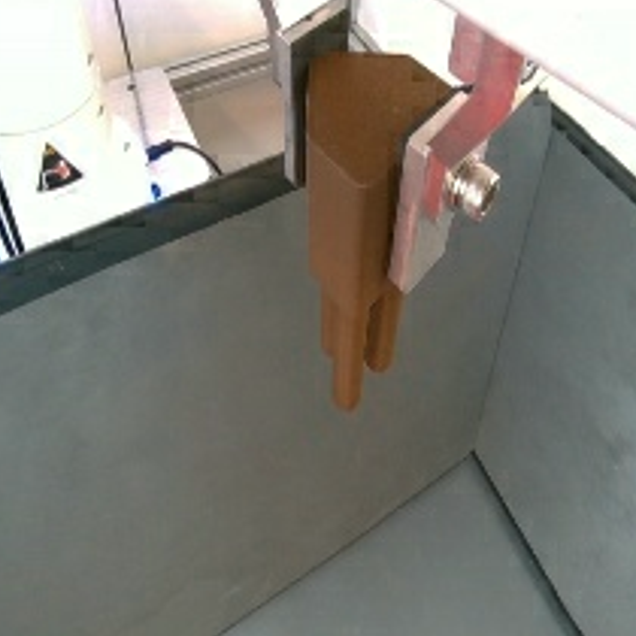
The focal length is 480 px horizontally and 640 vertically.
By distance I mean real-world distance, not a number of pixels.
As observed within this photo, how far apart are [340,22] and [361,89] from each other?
0.063ft

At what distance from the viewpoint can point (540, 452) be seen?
37.8cm

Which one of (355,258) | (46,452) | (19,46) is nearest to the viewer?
(355,258)

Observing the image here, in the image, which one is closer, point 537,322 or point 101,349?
point 101,349

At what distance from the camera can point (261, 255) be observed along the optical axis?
0.325 m

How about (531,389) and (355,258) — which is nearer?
(355,258)

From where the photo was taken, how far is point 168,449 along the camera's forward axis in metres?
0.315

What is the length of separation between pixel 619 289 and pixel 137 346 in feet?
1.152

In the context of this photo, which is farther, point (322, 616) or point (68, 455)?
point (322, 616)

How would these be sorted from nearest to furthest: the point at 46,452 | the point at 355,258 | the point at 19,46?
the point at 355,258, the point at 46,452, the point at 19,46

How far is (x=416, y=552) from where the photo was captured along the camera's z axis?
38.0cm

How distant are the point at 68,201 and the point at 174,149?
6.12 inches

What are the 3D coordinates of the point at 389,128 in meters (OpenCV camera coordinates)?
(0.018, -0.037, 0.121)

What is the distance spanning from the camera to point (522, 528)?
379mm

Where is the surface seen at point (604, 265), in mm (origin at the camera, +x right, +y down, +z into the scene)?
(226, -31, 365)

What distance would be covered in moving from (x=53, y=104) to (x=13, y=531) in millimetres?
243

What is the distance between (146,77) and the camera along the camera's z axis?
67.0 centimetres

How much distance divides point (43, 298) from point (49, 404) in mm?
48

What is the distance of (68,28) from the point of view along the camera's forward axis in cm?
37.0

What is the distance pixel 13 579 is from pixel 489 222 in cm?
38.1

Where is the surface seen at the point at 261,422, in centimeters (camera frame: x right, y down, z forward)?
(-3.9, 5.5, 33.7)

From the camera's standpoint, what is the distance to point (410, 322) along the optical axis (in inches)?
14.65

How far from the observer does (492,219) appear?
0.386 meters
